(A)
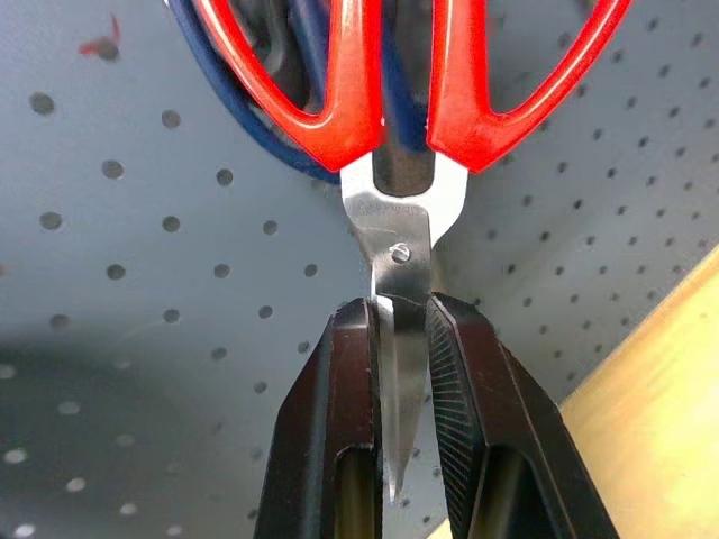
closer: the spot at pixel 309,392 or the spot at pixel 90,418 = The spot at pixel 309,392
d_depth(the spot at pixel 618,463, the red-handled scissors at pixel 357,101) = 15.4 cm
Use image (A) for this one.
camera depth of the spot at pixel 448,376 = 7.7 cm
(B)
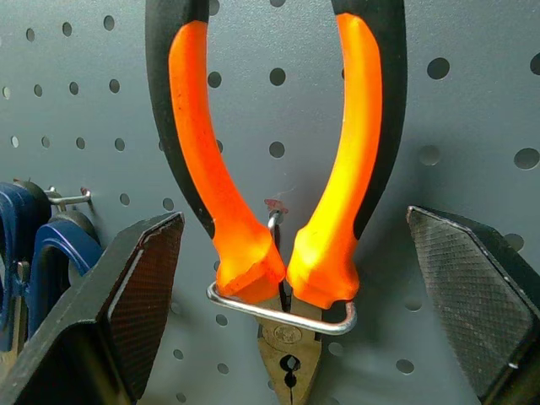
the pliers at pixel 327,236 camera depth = 8.6 cm
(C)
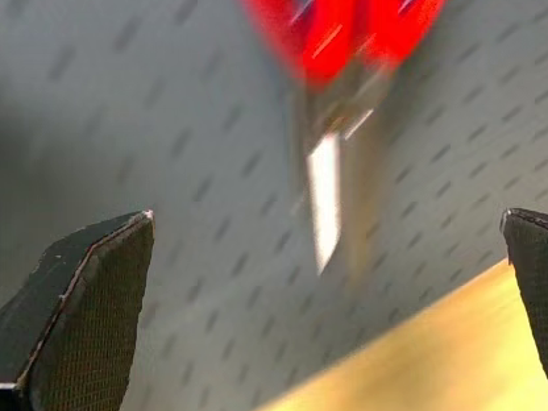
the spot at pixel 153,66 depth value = 18.7 cm
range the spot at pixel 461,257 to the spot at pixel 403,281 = 4.3 cm
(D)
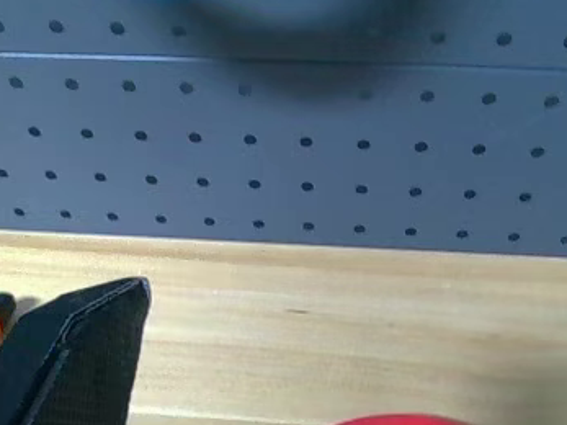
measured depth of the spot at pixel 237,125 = 27.9 cm
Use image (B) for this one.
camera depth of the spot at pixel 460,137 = 10.8 cm
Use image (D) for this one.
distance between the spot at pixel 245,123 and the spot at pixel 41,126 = 9.0 cm
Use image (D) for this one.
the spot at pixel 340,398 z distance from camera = 24.7 cm
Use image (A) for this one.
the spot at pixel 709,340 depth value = 24.9 cm
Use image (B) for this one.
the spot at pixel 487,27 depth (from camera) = 9.8 cm
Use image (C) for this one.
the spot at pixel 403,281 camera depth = 31.3 cm
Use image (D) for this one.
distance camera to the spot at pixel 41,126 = 28.9 cm
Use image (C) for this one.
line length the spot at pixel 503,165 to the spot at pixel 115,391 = 27.0 cm
